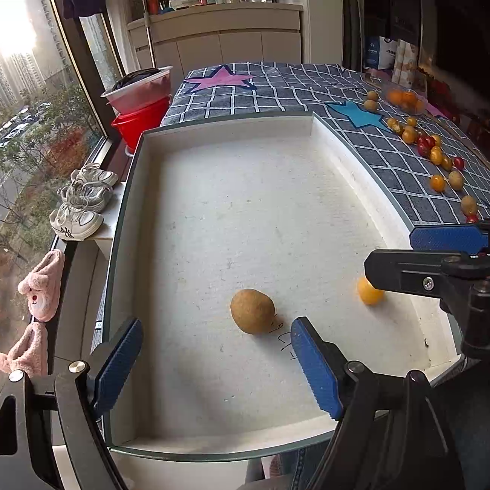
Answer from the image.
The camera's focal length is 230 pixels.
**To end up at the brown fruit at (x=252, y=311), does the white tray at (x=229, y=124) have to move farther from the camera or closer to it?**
closer

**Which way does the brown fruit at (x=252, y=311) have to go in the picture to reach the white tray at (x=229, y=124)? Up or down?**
up

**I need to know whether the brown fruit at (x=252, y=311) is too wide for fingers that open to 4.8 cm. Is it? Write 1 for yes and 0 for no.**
0

